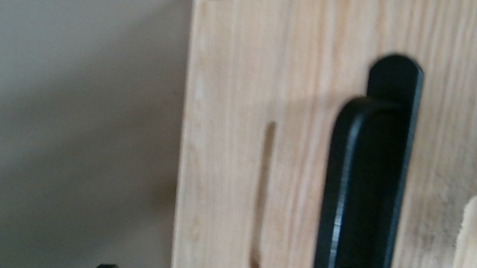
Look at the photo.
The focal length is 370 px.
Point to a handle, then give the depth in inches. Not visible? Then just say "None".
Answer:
[365, 186], 6.7 inches
